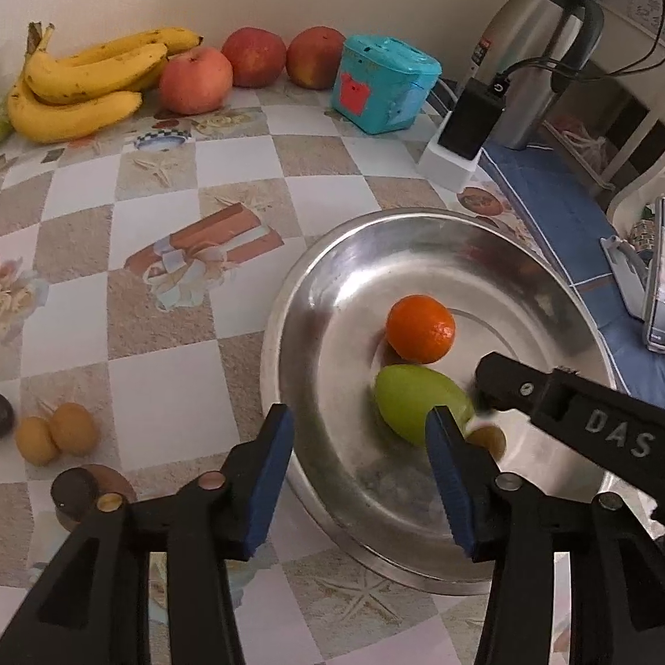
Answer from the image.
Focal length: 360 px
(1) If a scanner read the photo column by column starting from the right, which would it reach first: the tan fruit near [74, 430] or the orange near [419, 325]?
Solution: The orange
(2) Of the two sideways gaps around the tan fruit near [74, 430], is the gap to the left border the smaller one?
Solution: Yes
